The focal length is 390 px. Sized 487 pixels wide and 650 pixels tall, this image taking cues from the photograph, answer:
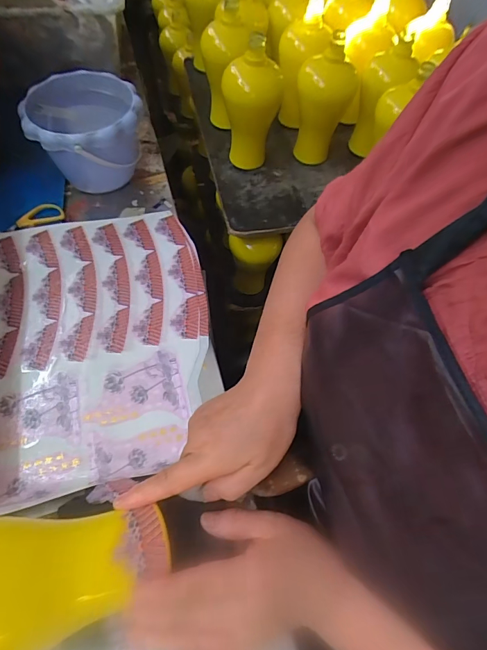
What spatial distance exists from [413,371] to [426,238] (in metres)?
0.084

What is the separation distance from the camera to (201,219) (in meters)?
1.160

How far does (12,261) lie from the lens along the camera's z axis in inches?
20.51

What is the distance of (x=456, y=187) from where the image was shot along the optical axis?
8.95 inches

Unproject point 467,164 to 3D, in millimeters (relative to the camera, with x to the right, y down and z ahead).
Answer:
(128, -91, 220)

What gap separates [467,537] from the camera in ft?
0.688

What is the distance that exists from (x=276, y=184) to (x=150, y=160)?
0.236 metres

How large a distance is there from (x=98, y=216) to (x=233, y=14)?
17.05 inches

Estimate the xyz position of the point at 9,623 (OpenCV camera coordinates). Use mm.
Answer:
(-138, 175, 227)

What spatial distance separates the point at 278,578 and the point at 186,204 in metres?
1.051

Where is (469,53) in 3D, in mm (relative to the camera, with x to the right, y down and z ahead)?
(131, -158, 225)

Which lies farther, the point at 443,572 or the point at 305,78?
the point at 305,78

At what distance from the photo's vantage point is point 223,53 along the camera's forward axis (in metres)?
0.688

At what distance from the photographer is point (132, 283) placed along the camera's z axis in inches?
20.31

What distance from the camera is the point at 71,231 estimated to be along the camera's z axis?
54.5 centimetres

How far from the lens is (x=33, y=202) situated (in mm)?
564

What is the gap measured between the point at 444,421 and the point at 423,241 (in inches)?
4.39

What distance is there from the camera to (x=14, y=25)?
606mm

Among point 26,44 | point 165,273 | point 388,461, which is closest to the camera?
point 388,461

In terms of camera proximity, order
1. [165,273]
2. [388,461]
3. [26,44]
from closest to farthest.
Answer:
[388,461] → [165,273] → [26,44]

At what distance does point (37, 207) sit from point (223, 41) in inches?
16.68

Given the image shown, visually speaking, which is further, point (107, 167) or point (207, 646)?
point (107, 167)

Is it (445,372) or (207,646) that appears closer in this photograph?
(445,372)
